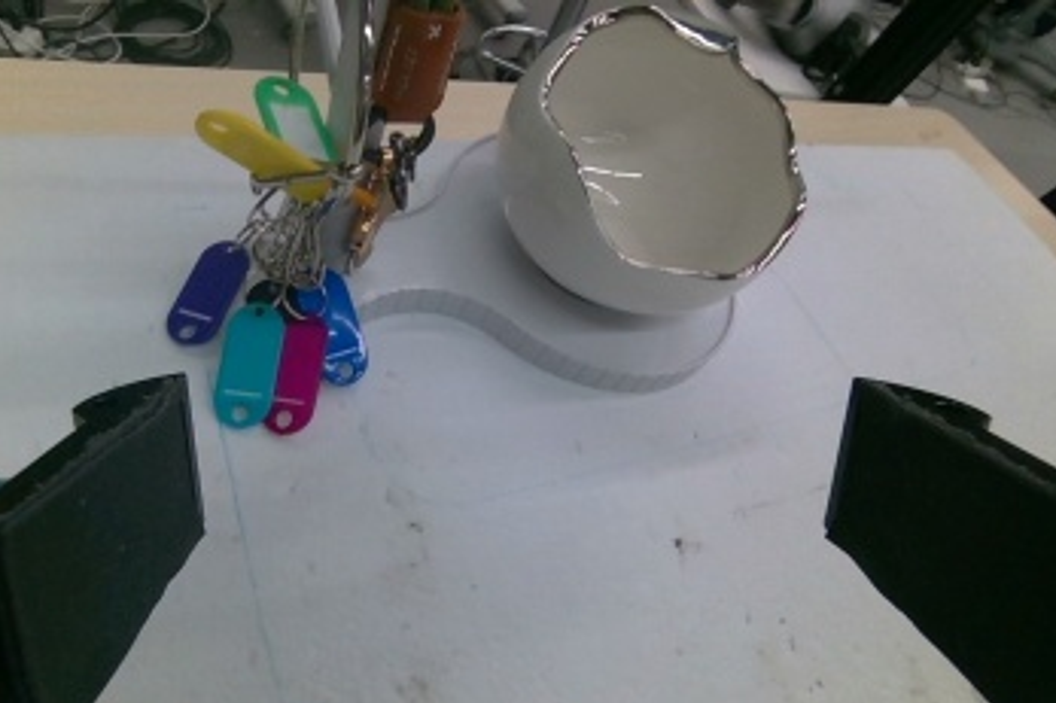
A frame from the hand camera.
Seen from the camera, the white bowl @ (x=649, y=178) lies at a depth of 340 millimeters.
To fit around the white bowl @ (x=649, y=178), the fingers should spread 132 millimeters.
